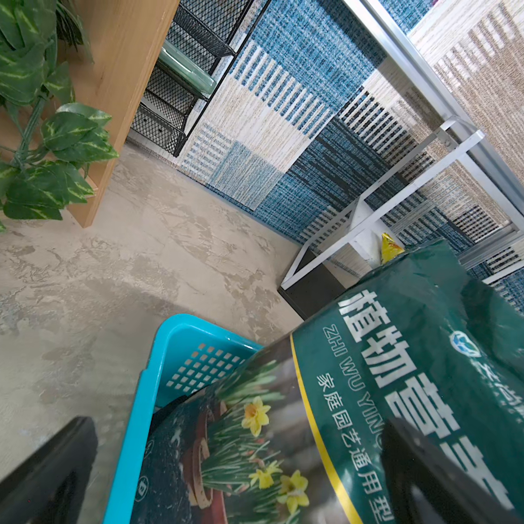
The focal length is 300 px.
remaining TCP advance to the bag seen at (263, 460) (cm)? A rough figure will do.
Answer:
7 centimetres.
Is moving up or moving down in the wrist cam view what aims the gripper at the bag seen at (263, 460)?
Answer:
Down.
